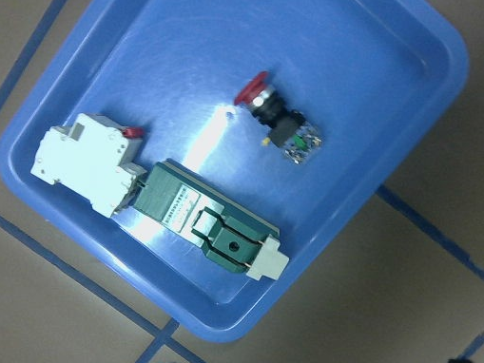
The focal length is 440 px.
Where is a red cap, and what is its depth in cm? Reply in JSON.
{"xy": [256, 86], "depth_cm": 33.5}
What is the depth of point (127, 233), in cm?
37.9
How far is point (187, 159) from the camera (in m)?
0.365
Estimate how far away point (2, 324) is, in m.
0.396
